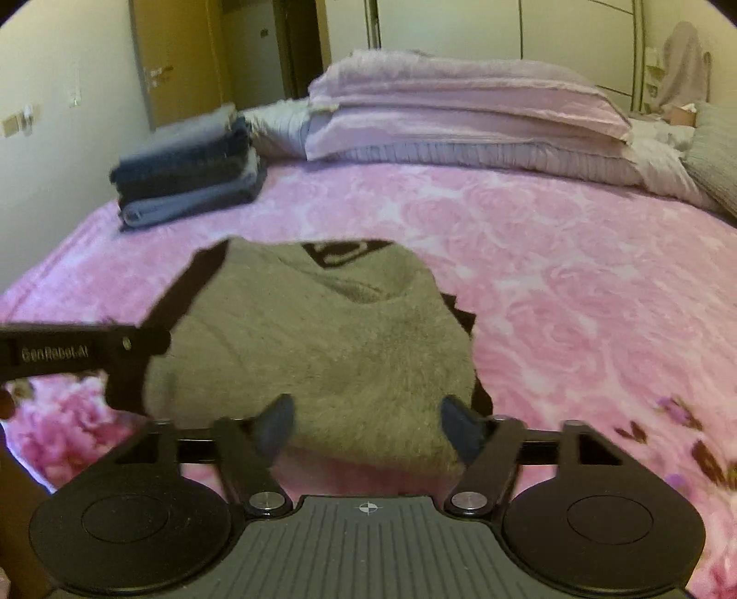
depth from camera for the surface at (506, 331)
About 27.7cm
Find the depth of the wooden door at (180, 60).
About 131.2cm
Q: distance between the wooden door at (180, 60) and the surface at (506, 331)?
About 215.3cm
